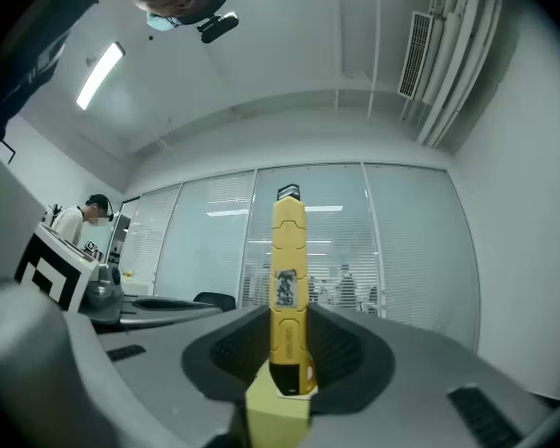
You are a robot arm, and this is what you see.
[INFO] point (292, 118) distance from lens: 1.7 metres
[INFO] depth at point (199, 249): 1.2 metres
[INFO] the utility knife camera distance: 0.1 metres
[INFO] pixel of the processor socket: not found
